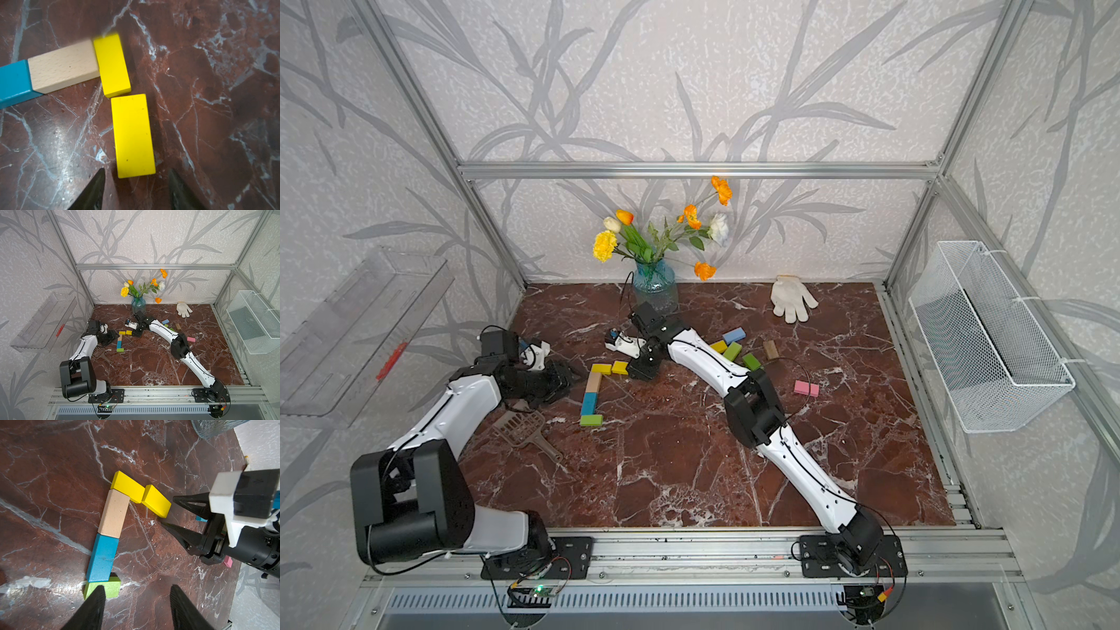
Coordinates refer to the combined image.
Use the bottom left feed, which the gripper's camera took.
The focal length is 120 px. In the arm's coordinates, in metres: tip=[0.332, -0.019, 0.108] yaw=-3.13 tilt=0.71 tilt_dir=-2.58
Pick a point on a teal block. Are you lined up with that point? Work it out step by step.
Teal block: at (102, 558)
Spot straight below the gripper: (102, 558)
Offset right in the image ≈ 0.000 m
Offset up in the image ≈ -0.001 m
Image right, in the arm's axes = (cos(yaw), sin(yaw)) = (cos(-3.13), sin(-3.13)) = (-1.000, -0.012)
Image up, in the arm's axes = (-sin(yaw), cos(yaw)) = (0.012, -1.000)
Move = offset right · image right + offset up · image up = 0.000 · (-1.000, -0.012) + (-0.001) · (0.012, -1.000) = (0.000, 0.001) m
Target = tip + move = (0.332, -0.019) + (0.000, 0.001) = (0.332, -0.018) m
Distance to move = √(0.000² + 0.001²) = 0.001 m
Lined up (within 0.02 m)? 0.001 < 0.02, so yes
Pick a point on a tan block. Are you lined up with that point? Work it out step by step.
Tan block: at (114, 514)
Spot straight below the gripper: (102, 558)
Offset right in the image ≈ 0.018 m
Offset up in the image ≈ 0.054 m
Image right, in the arm's axes = (cos(yaw), sin(yaw)) = (cos(-3.13), sin(-3.13)) = (-1.000, -0.012)
Image up, in the arm's axes = (-sin(yaw), cos(yaw)) = (0.012, -1.000)
Move = offset right · image right + offset up · image up = 0.018 · (-1.000, -0.012) + 0.054 · (0.012, -1.000) = (-0.017, -0.054) m
Target = tip + move = (0.332, -0.019) + (-0.017, -0.054) = (0.315, -0.073) m
Distance to move = √((-0.017)² + (-0.054)²) = 0.057 m
Lined up (within 0.02 m)? 0.057 ≥ 0.02, so no
